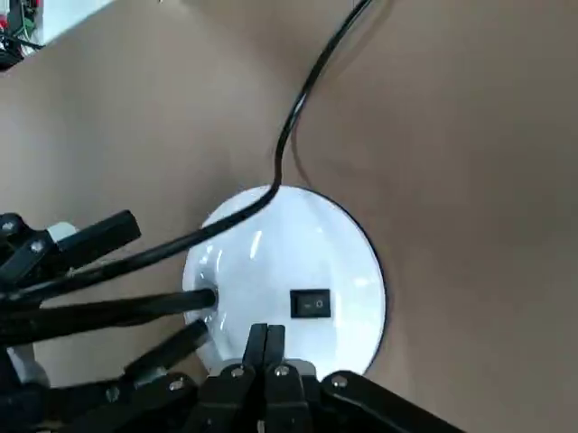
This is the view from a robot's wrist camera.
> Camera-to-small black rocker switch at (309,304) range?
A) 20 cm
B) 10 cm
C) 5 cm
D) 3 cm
A
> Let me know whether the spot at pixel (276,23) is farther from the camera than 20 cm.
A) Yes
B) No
A
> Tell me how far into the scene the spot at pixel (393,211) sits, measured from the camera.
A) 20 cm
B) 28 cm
A
